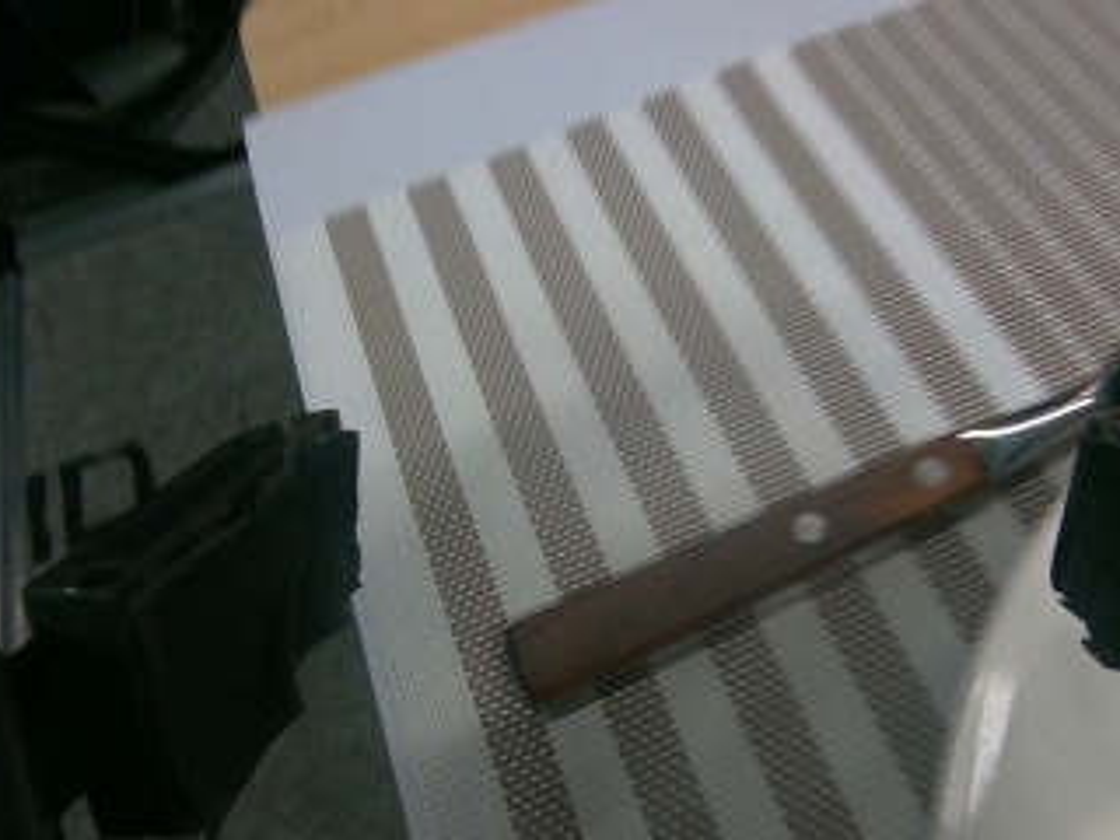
How long does the brown riveted wooden handle measure from end to end, in m? No need to be exact. Just the number.
Answer: 0.10
Of the two, the brown riveted wooden handle and the striped placemat, which one is farther back?
Answer: striped placemat
Taking depth into account, what's the distance between the brown riveted wooden handle at (621, 621) and the white plate at (1072, 761), in m? No need to be exact. Just the number.
Answer: 0.08
What's the camera's distance to the white plate, in m? No need to be exact. Just the number.
Answer: 0.11
